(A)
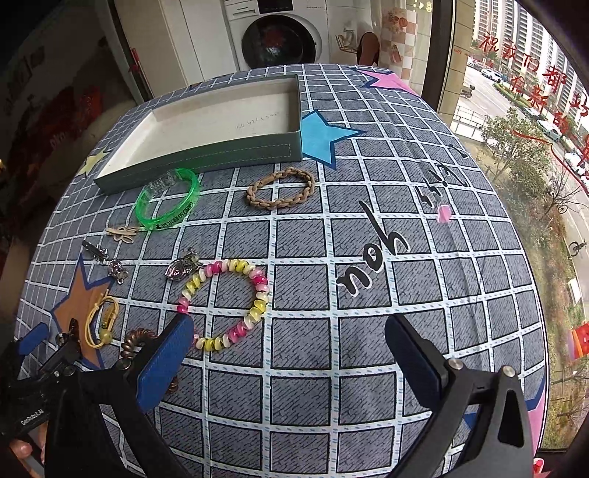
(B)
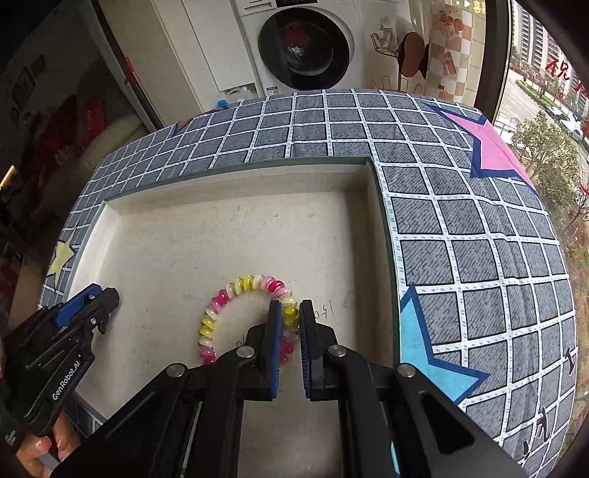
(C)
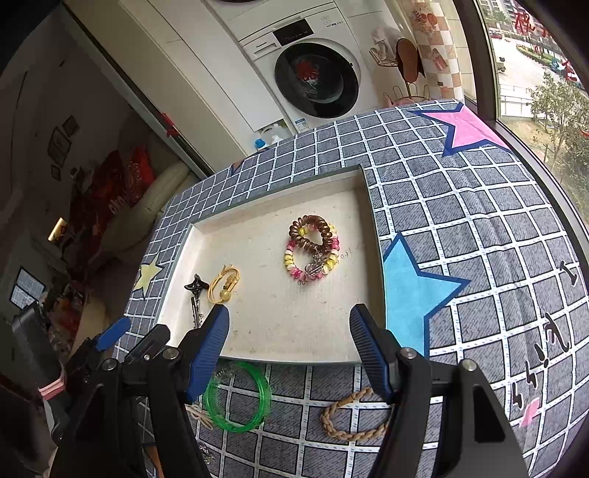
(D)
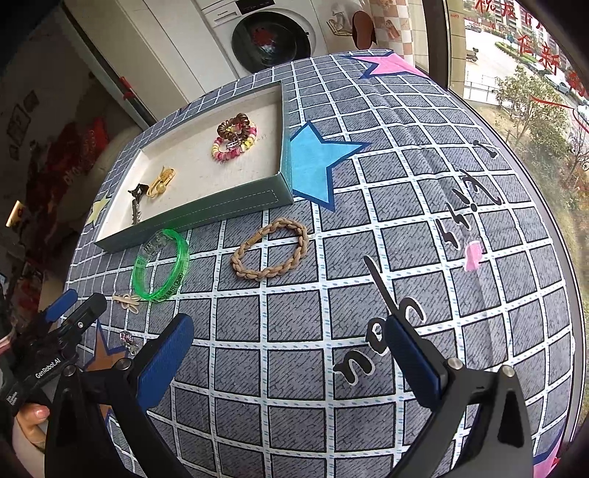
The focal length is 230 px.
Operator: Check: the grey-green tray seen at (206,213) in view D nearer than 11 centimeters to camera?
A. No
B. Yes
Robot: A
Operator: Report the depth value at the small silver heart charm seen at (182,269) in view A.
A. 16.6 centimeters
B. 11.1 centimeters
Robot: A
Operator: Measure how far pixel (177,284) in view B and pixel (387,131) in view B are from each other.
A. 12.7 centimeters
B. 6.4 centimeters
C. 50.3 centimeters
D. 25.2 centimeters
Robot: D
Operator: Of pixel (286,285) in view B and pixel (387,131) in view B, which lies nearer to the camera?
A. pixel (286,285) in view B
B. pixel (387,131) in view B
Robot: A
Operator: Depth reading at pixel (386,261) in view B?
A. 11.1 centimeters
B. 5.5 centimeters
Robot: A
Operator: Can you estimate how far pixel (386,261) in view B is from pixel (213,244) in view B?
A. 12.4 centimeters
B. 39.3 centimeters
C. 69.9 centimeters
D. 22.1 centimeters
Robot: A
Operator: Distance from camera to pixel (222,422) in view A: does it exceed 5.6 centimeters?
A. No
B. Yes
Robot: B
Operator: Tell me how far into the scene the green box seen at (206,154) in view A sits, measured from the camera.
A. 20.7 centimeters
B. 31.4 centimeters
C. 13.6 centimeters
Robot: A
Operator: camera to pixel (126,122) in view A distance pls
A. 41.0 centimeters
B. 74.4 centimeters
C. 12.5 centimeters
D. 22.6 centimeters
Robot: A
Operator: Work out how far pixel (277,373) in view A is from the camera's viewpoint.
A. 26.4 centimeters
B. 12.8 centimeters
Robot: B
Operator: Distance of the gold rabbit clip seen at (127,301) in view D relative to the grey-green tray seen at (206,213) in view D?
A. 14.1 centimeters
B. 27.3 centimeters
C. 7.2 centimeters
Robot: A
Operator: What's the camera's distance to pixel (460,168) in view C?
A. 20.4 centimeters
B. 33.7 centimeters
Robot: A
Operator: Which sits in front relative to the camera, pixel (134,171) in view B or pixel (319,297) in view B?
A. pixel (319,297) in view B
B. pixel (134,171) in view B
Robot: A
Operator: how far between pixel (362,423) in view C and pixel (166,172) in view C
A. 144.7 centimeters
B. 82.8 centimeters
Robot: A
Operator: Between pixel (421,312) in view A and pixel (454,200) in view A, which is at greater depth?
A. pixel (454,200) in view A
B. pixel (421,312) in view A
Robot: A
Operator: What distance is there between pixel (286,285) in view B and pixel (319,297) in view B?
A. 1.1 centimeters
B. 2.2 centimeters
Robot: B
